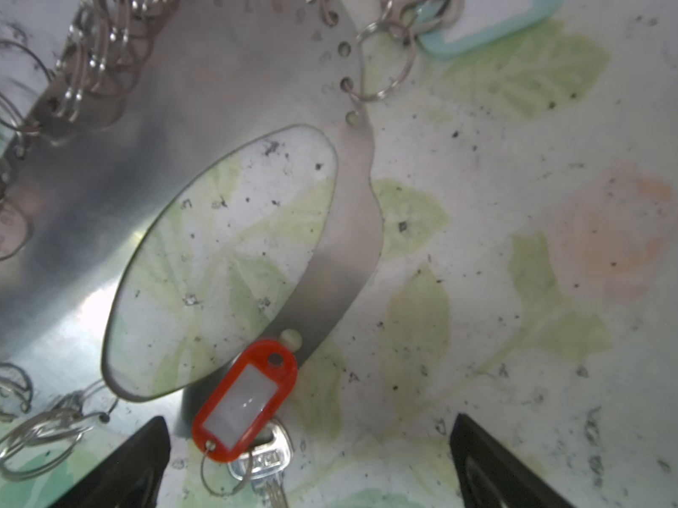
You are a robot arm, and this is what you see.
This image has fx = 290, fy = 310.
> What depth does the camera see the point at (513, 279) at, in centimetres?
~11.0 cm
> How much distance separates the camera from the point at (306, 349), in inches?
~4.1 in
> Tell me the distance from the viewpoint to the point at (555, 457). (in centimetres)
~11.7 cm
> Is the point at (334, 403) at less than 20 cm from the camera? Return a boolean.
True
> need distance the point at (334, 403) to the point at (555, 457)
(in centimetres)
~8.9 cm
